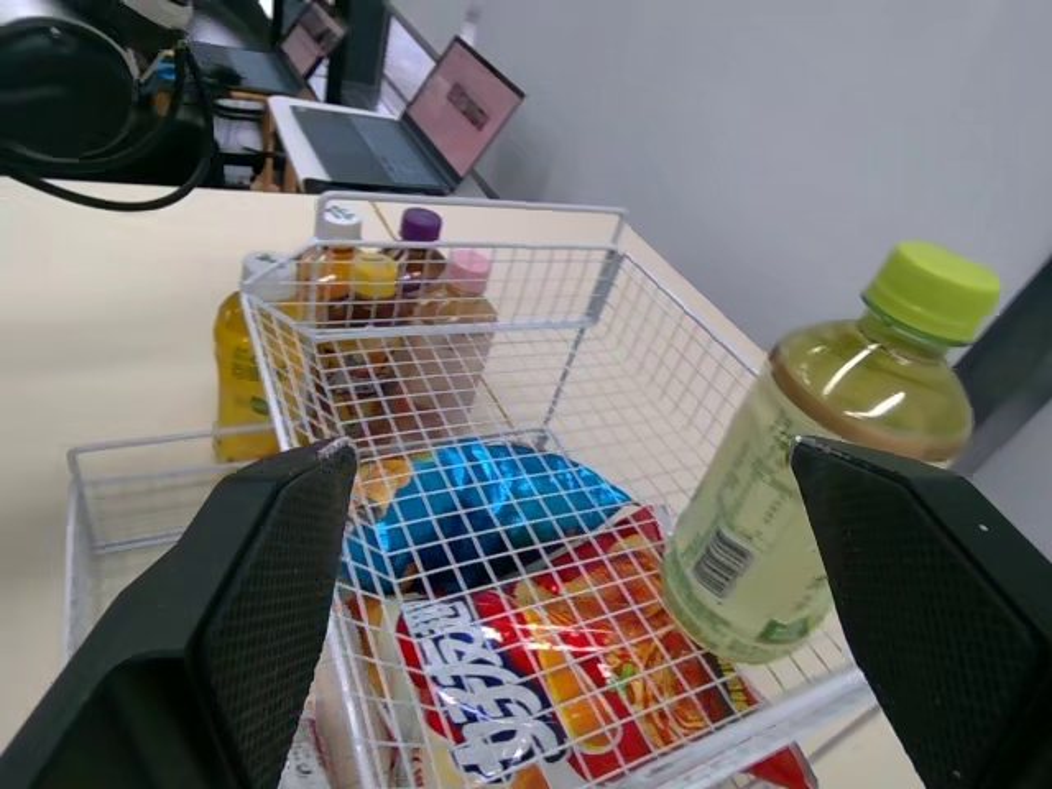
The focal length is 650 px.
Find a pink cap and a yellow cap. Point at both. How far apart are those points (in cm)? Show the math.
Pink cap: pixel (469, 267), depth ≈ 42.0 cm
Yellow cap: pixel (929, 288), depth ≈ 16.8 cm
Gap in the image plane ≈ 15.7 cm
Depth gap = 42.0 - 16.8 = 25.2 cm
Distance = √(gap in the image plane² + depth gap²) = √(15.7² + 25.2²) = 29.7 cm
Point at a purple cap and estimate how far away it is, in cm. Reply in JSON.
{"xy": [421, 226], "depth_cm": 45.9}
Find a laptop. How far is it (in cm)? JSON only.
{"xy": [421, 152], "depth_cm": 125.6}
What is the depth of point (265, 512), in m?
0.069
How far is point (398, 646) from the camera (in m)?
0.298
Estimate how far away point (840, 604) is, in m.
0.090
